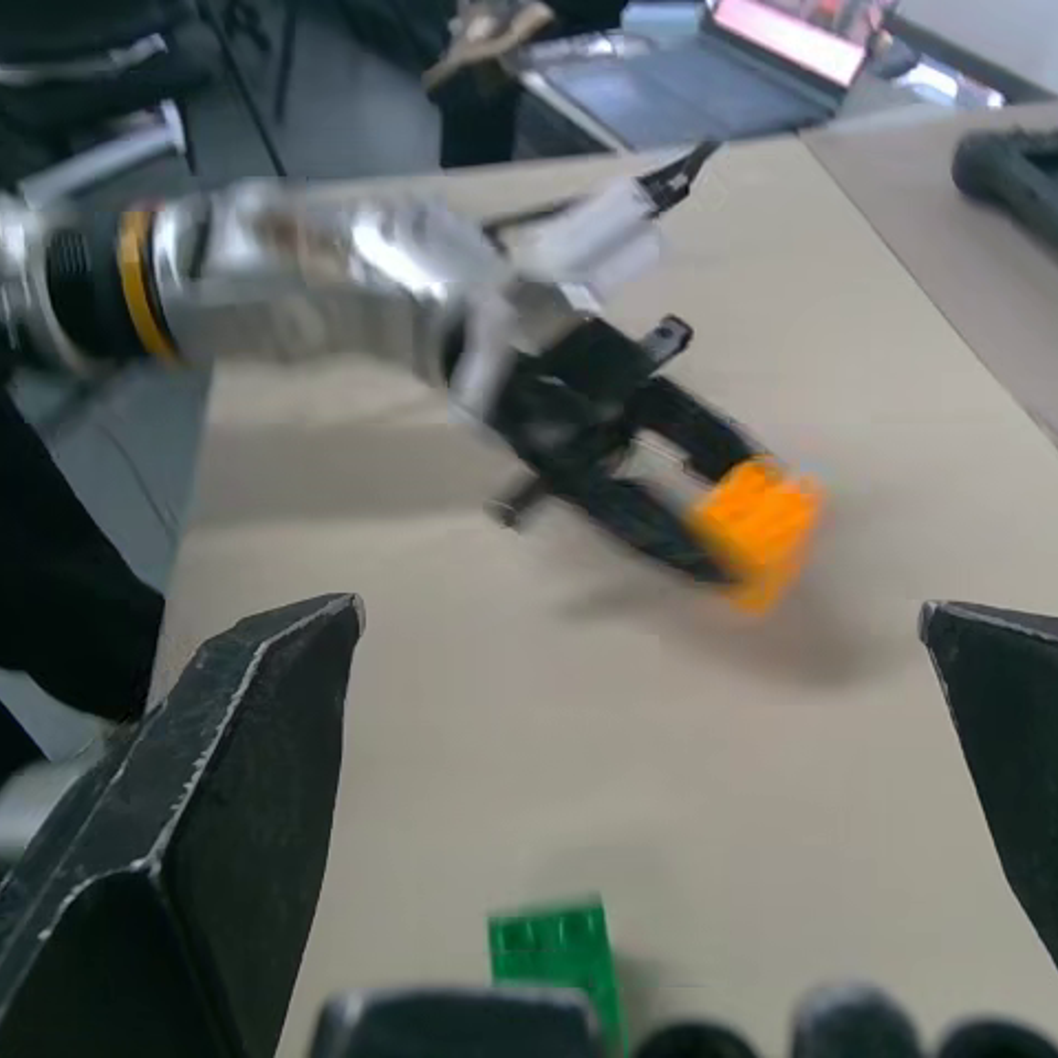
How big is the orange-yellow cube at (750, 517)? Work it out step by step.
Actual span ≈ 4.0 cm
Endpoints: (717, 484), (799, 567)
Span in pixels = √((799 − 717)² + (567 − 484)²) = 117 px
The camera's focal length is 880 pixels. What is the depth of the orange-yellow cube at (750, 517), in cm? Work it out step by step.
Depth = focal length × actual span / span in pixels = 880 × 4.0 / 117 = 30.1 cm
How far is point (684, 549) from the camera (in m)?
0.291
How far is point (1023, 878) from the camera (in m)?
0.085
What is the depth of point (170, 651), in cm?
33.4
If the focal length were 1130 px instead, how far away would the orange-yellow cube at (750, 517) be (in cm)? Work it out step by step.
Depth = focal length × actual span / span in pixels = 1130 × 4.0 / 117 = 38.6 cm
